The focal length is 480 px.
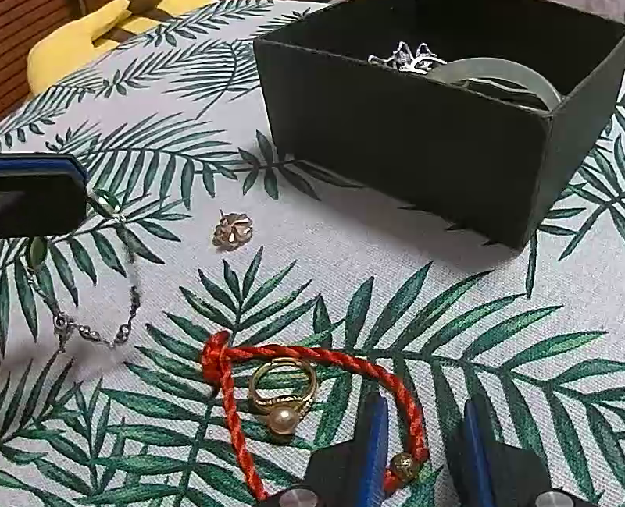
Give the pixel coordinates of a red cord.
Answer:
(310, 353)

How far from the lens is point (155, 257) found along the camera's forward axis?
0.624 feet

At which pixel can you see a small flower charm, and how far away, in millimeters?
(233, 227), 187 millimeters

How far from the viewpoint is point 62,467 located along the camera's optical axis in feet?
0.428

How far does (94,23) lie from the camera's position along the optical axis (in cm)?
62.7

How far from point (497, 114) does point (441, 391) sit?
8.4cm

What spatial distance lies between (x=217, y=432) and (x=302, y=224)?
0.087 metres

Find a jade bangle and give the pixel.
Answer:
(506, 75)

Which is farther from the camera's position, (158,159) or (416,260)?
(158,159)

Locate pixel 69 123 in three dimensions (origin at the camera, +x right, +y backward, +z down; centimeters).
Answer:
(-17.9, -30.7, -9.4)

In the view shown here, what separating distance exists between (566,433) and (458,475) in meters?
0.033

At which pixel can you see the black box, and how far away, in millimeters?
(429,157), 164 millimeters

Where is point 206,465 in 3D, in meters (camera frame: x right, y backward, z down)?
(-0.033, -0.126, 0.058)

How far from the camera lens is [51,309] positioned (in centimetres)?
18.0

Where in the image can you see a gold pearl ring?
(282,387)

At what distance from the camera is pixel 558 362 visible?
128 mm

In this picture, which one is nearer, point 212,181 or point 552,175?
point 552,175

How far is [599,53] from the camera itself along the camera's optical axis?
0.194 metres

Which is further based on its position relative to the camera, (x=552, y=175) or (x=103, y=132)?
(x=103, y=132)

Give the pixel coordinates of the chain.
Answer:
[93,333]

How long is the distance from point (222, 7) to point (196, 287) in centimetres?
38.0

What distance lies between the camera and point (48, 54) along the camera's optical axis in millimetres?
571

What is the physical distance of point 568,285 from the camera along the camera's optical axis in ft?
0.483
